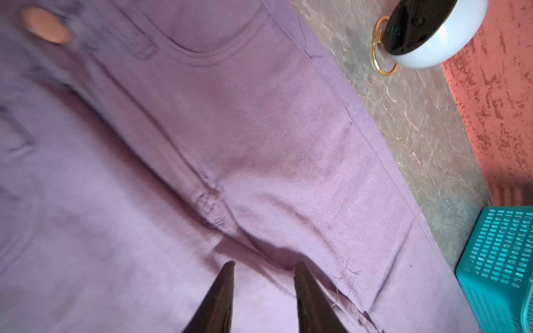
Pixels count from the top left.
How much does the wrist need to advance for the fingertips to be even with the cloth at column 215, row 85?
Approx. 123mm.
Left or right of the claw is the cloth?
Hmm, left.
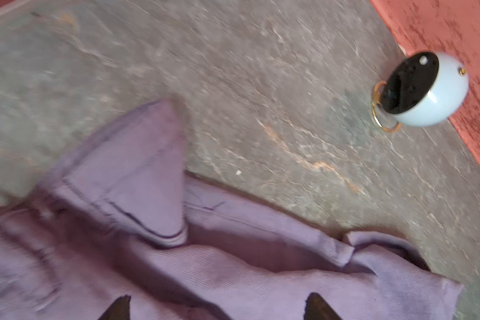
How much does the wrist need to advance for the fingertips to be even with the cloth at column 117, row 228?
Approx. 115mm.
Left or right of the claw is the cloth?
Hmm, left.
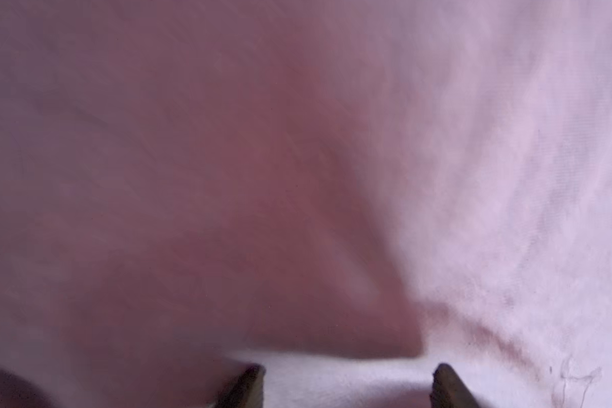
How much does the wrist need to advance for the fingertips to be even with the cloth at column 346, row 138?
Approx. 30mm.
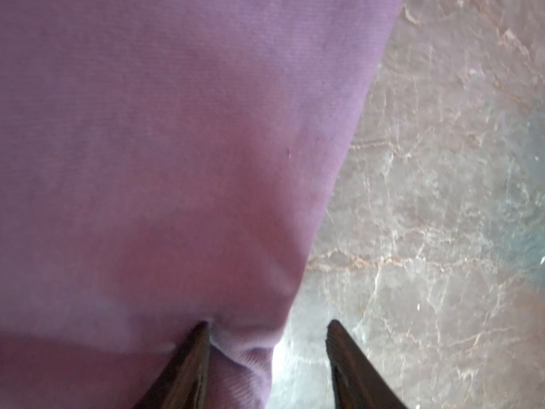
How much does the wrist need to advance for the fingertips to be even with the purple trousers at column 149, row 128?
Approx. 24mm.
